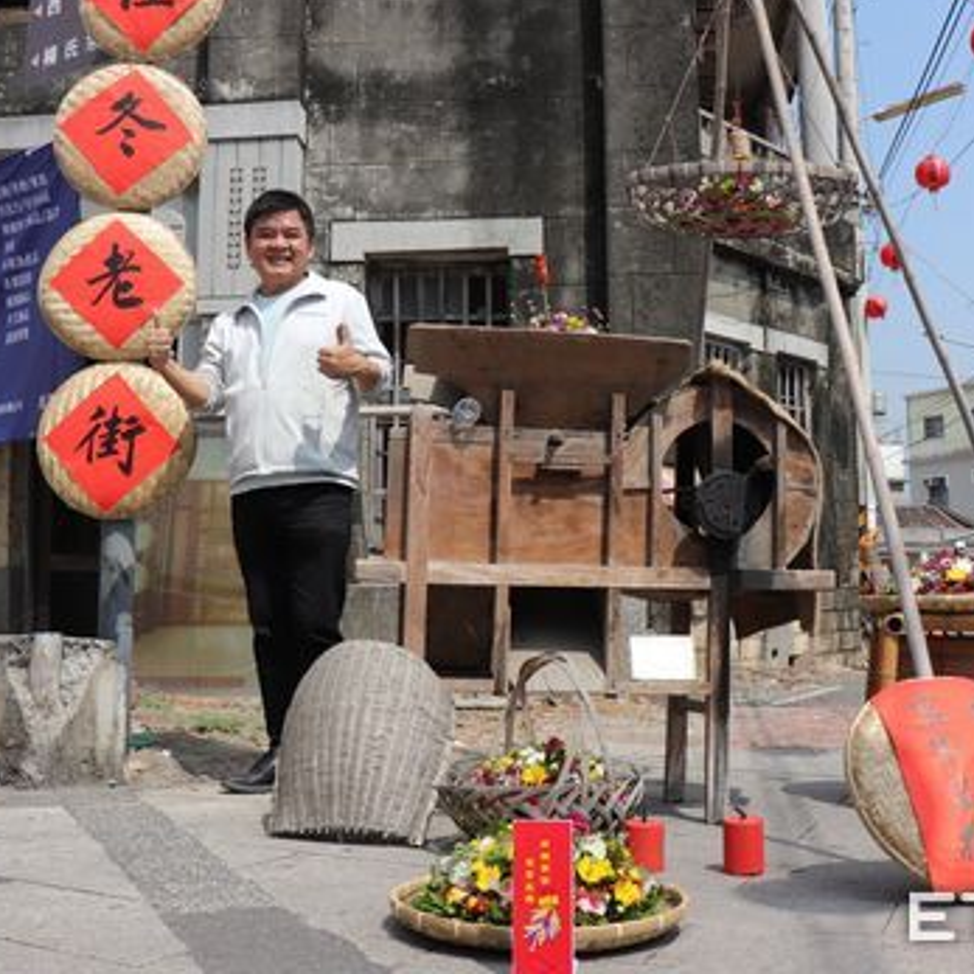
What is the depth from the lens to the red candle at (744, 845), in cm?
404.7
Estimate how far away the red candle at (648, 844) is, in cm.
390.8
